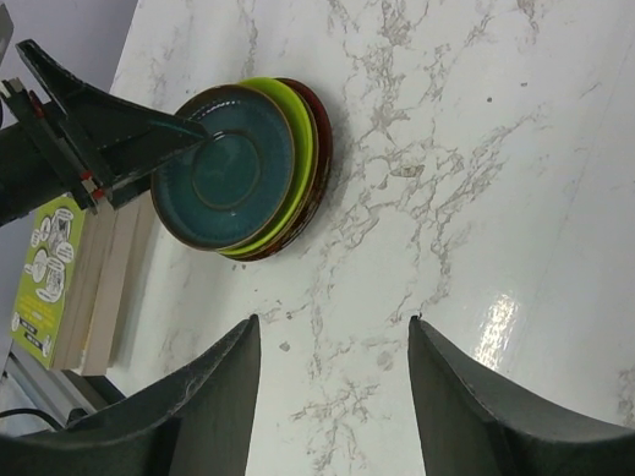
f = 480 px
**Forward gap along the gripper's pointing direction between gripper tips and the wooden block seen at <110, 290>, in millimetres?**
218 millimetres

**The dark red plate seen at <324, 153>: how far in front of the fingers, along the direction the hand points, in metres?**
0.216 metres

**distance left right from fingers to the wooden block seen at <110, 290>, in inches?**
9.2 inches left

